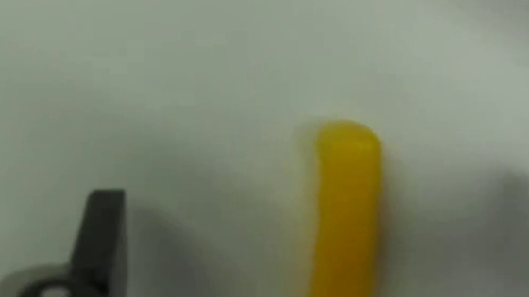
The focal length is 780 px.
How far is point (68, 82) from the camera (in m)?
0.167
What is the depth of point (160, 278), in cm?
17.6
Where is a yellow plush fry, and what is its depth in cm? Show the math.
Pixel: (346, 141)
Opposite edges: (316, 243), (376, 247)
Apparent size = sqrt((376 - 316)^2 + (247 - 243)^2) = 60 px
True size: about 1.2 cm
Depth = focal length * true size / apparent size = 780 * 1.2 / 60 = 15.6 cm
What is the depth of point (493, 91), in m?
0.166
